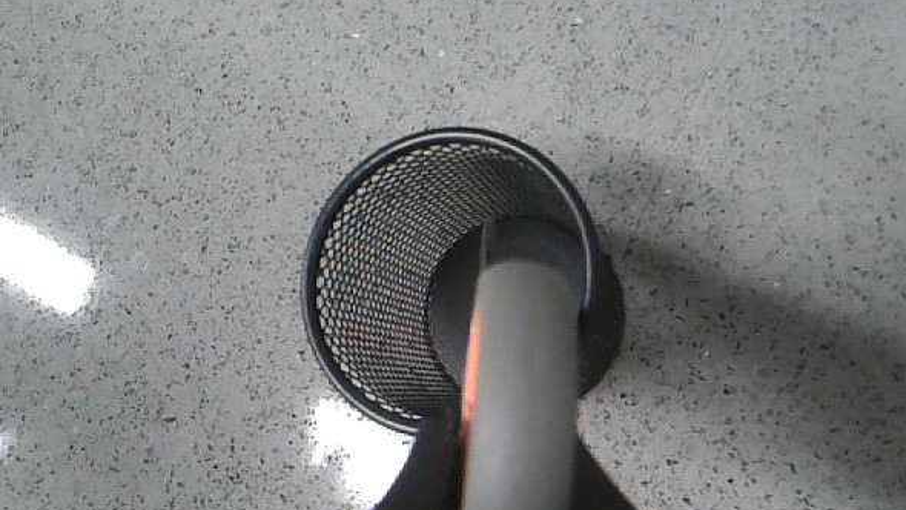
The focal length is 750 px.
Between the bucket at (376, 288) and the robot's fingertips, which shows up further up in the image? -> In the image, the bucket at (376, 288) appears further up.
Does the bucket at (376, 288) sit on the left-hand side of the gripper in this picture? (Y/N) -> Y
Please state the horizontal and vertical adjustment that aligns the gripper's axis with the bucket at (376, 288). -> The gripper should go 4.0 centimetres left and 2.6 centimetres down.
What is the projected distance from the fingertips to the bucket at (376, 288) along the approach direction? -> 14.3 centimetres ahead.
